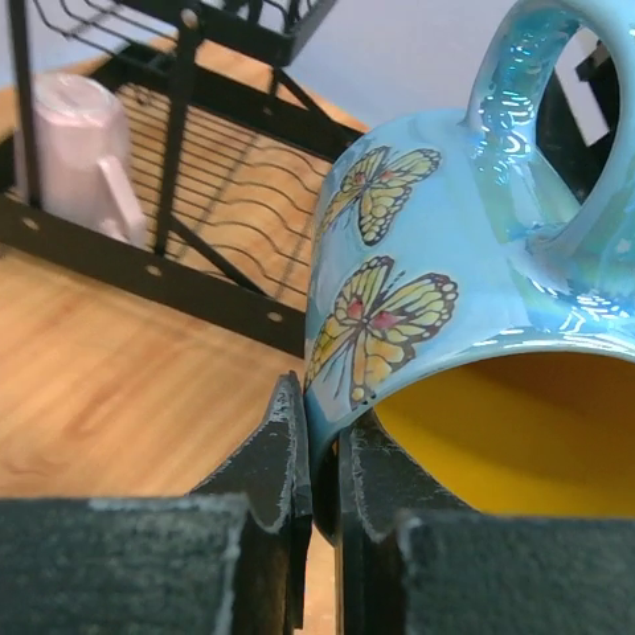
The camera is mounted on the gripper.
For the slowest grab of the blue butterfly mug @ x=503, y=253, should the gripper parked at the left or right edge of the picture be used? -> Left
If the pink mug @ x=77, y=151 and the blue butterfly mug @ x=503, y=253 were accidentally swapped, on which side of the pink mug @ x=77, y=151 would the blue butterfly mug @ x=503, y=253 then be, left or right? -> Left
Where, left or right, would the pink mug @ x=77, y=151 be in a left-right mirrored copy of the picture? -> Right
